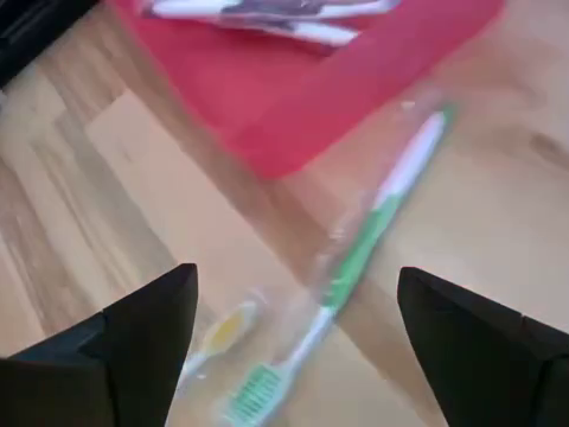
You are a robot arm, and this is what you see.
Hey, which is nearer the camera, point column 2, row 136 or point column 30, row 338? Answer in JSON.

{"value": "point column 30, row 338"}

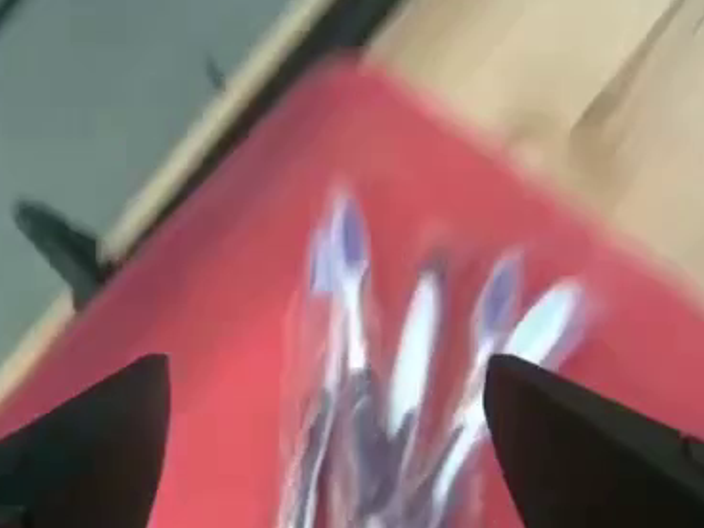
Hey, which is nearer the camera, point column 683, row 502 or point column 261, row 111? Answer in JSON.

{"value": "point column 683, row 502"}

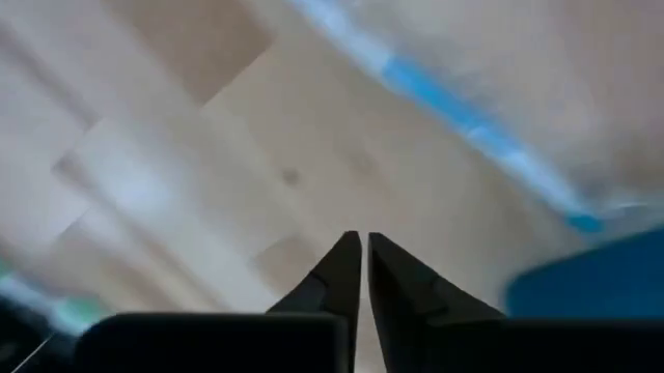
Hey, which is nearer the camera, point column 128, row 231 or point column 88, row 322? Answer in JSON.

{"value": "point column 128, row 231"}

